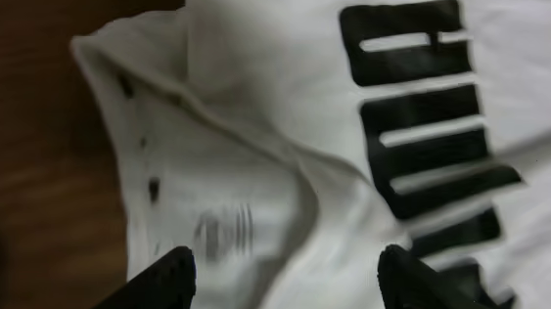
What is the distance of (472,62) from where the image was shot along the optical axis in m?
0.200

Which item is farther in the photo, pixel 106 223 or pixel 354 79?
pixel 354 79

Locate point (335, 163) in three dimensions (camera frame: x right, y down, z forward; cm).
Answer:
(3.5, 0.5, 18.3)

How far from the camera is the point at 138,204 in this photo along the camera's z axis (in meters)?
0.164

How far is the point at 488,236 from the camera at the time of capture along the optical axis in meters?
0.198

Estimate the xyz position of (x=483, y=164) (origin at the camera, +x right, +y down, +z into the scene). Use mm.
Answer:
(135, 7, 199)

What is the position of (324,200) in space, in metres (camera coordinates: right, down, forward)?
(0.027, 0.026, 0.177)

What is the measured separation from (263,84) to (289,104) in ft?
0.059

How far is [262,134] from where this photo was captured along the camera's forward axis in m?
0.176

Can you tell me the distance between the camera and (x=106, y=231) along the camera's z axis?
162 millimetres

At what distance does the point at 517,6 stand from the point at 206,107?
8.61 inches

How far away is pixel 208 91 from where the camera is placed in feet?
0.563

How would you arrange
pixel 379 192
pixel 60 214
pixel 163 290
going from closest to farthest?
pixel 163 290 → pixel 60 214 → pixel 379 192

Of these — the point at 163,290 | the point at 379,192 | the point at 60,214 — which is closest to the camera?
the point at 163,290

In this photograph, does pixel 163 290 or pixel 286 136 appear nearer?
pixel 163 290

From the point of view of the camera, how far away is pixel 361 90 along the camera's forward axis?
0.186 m

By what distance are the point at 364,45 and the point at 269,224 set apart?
119 mm

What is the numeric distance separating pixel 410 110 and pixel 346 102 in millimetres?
42

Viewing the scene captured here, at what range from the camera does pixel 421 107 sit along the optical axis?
0.193 meters

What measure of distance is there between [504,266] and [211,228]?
0.187 metres

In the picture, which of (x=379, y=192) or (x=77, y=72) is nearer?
(x=77, y=72)

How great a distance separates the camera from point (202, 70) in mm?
172

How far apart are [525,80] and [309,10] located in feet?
0.509
